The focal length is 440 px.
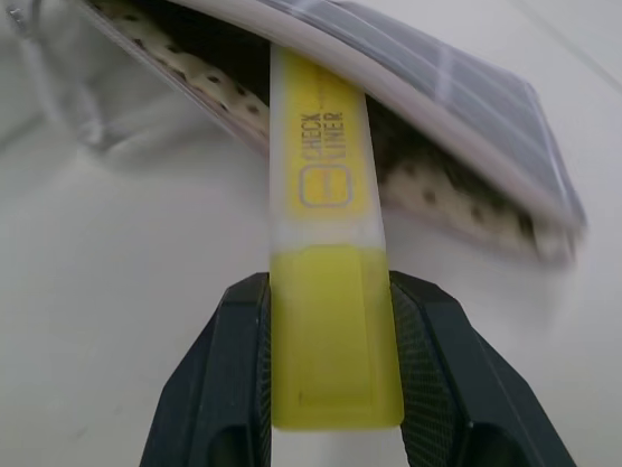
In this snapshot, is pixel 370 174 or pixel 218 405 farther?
pixel 370 174

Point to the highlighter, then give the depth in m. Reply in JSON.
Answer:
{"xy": [327, 311], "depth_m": 0.086}

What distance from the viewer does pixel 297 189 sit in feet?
0.326

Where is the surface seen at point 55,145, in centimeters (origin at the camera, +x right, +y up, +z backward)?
(-9.0, 3.1, -15.1)

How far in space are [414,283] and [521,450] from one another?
0.117ft

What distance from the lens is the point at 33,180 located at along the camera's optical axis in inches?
5.68

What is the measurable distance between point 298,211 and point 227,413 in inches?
1.92

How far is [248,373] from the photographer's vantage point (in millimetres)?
63

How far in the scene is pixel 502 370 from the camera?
65mm

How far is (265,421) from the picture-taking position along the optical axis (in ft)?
0.213

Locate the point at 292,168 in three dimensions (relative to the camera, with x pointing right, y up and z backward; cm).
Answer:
(-0.4, 1.5, -10.2)

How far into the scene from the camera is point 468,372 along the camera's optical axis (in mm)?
64

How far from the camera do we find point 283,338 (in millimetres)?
83

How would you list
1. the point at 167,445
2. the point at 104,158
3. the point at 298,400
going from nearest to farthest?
the point at 167,445 < the point at 298,400 < the point at 104,158

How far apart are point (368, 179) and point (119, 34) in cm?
7.5

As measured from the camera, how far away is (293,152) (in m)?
0.104

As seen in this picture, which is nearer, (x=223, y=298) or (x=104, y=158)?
(x=223, y=298)
